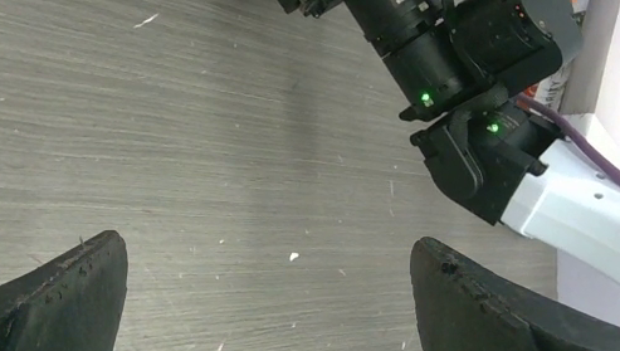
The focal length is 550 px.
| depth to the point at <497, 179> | 0.377 m. |
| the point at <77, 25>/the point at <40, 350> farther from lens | The point at <77, 25>. |
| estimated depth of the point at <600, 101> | 0.607 m. |
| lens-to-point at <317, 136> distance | 0.535 m. |
